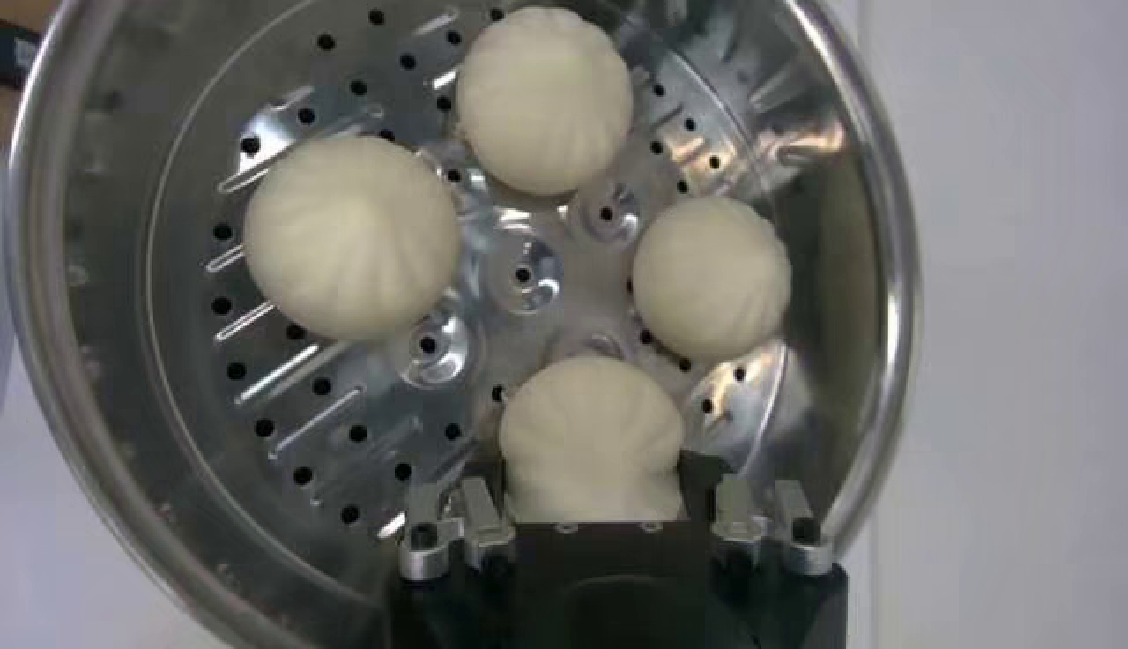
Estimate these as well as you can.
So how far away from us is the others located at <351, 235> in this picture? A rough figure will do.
19 centimetres

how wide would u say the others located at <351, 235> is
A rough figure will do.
7 centimetres

